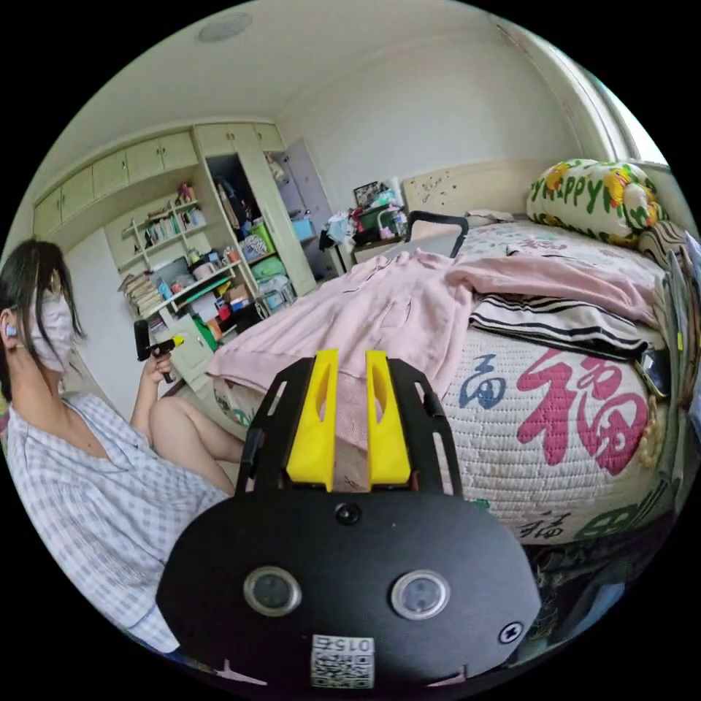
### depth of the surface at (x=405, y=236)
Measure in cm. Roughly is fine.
173 centimeters

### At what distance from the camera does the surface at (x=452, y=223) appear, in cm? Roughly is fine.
148 centimeters

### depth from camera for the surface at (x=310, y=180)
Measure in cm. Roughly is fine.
243 centimeters

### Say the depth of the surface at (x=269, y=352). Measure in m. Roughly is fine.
0.45 meters

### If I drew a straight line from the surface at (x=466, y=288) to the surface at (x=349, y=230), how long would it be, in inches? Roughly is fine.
90 inches

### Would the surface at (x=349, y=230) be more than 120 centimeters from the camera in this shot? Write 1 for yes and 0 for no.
1

